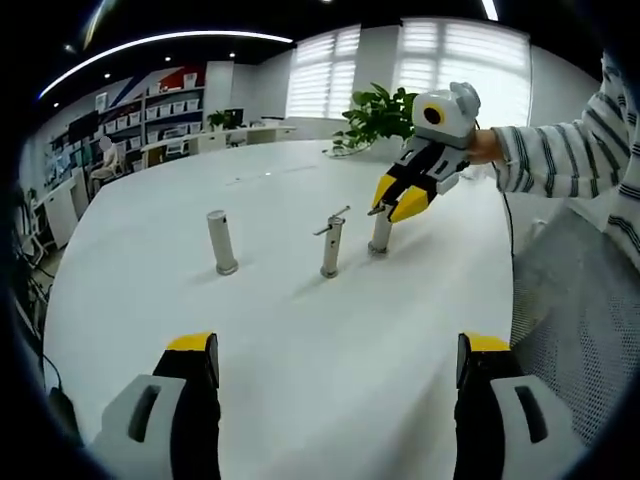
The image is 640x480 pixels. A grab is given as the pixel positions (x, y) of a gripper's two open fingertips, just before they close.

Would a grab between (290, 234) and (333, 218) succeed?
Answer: No

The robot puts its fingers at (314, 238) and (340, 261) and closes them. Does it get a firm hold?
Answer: Yes

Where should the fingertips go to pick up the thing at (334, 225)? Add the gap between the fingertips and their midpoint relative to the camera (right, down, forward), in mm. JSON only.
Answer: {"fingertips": [[312, 239], [345, 261]], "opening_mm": 45, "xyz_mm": [-6, 5, 202]}

